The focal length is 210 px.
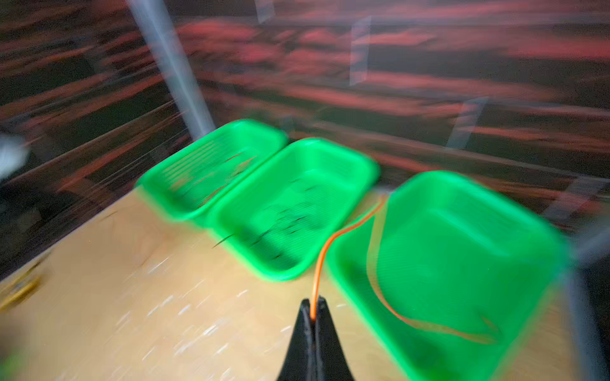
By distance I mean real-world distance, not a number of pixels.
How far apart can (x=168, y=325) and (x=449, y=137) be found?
0.677 meters

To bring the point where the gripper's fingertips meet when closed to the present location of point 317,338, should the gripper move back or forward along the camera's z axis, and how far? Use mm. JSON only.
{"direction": "back", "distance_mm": 23}

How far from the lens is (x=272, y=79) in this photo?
0.589 meters

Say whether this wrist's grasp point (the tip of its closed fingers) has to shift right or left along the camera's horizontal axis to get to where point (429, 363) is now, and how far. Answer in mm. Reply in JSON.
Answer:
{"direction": "right", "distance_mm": 188}

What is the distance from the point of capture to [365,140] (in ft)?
1.848

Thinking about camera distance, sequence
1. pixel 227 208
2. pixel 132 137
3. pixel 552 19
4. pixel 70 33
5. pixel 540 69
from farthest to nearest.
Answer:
pixel 132 137 → pixel 70 33 → pixel 227 208 → pixel 540 69 → pixel 552 19

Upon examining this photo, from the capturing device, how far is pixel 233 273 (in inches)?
18.99

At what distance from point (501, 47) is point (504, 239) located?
13.43 inches

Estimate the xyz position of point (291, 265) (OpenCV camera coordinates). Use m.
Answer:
(-0.044, 0.163, 0.475)

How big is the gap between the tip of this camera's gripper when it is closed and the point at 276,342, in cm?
36.6

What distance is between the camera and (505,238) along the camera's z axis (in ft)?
1.441

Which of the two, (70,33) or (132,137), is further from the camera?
(132,137)

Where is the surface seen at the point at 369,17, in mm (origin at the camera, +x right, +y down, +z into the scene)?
(107, -294, 393)

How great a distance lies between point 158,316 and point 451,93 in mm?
711

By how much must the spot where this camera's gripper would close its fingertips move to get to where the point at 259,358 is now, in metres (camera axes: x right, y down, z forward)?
(-0.091, 0.228, 0.277)

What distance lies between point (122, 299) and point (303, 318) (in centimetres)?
58.9

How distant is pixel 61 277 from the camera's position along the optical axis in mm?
511

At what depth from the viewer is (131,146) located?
2.424 feet

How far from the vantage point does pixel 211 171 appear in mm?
729

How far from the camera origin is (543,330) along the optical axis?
35.8 centimetres

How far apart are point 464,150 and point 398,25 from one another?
27.5 centimetres

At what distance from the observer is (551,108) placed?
35.3cm

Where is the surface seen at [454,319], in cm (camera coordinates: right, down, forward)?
(25.5, 22.1, 38.1)

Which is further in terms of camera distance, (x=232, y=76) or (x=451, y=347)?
(x=232, y=76)

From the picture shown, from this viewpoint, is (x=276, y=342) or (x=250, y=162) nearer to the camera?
(x=276, y=342)

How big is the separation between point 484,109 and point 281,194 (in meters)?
0.497

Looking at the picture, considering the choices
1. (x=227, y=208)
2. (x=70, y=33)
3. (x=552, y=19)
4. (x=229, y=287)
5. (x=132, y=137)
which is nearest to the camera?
(x=552, y=19)
